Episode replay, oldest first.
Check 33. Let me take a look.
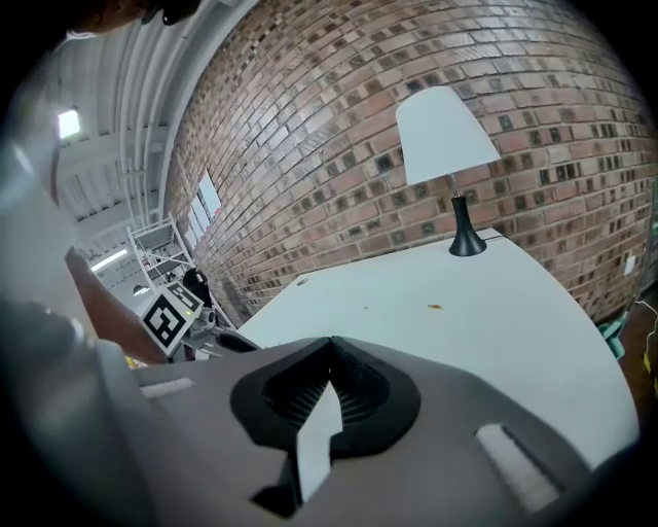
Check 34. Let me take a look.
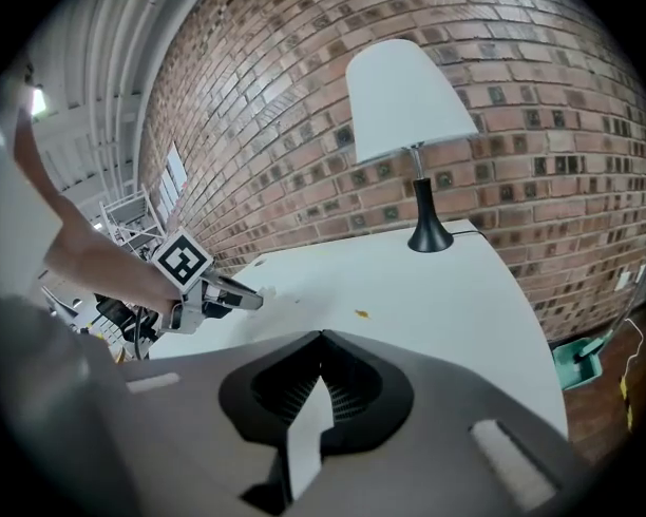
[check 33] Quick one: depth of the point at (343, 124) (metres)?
Around 0.409 m.
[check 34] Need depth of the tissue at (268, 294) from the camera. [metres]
Around 0.291 m.
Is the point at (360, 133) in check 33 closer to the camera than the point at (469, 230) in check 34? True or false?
False.
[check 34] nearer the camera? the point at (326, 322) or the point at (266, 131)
The point at (326, 322).
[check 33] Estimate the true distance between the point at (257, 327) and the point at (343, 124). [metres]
Around 0.717 m.
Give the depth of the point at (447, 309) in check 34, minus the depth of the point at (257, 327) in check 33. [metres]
-0.277 m.
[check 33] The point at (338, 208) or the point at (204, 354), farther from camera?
The point at (338, 208).
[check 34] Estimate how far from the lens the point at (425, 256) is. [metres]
Around 0.274 m.
